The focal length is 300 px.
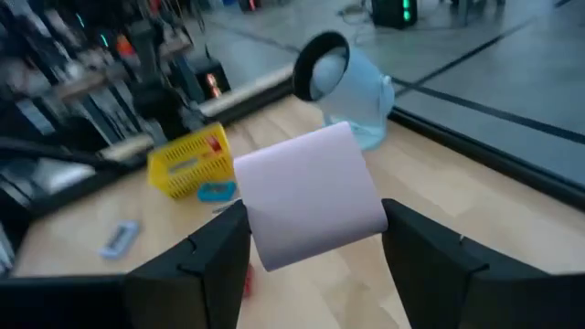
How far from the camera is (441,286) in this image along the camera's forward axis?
0.068 metres

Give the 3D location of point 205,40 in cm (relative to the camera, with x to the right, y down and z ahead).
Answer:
(-143.7, -205.7, 495.0)

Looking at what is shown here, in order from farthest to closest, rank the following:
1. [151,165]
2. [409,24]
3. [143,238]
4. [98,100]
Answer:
[409,24] > [98,100] > [151,165] > [143,238]

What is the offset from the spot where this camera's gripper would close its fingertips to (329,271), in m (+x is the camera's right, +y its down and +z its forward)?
(0.035, 0.109, 0.242)

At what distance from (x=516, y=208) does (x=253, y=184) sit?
0.372m

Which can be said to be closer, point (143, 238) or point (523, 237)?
point (523, 237)

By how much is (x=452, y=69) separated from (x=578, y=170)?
1.232 m

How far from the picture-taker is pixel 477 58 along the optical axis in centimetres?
231.4

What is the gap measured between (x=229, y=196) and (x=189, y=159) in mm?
170

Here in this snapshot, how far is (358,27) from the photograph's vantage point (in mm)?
3559

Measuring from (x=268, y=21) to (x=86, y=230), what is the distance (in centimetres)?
507.0

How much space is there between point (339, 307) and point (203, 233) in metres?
0.285

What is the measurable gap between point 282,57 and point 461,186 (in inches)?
134.87

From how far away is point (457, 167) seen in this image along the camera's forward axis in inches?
16.49

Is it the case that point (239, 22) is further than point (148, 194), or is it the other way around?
point (239, 22)

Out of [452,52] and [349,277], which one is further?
[452,52]

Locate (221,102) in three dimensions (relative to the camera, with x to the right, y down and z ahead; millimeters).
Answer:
(-192, -168, 821)

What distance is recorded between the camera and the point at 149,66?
60.6cm

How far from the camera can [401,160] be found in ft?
1.518

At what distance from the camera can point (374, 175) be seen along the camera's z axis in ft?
1.487

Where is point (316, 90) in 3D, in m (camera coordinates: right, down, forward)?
(0.040, -0.116, 0.468)

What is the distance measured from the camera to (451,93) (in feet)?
6.679

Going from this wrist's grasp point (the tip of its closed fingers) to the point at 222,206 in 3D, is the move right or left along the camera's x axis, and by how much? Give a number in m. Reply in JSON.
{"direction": "left", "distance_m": 0.125}

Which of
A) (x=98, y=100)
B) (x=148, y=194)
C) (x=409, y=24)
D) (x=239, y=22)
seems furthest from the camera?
(x=239, y=22)

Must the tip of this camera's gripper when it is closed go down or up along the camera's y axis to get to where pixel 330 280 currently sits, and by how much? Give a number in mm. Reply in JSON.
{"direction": "down", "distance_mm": 116}

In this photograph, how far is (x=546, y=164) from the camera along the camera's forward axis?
137.8 cm

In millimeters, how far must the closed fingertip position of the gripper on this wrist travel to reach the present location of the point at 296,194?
16
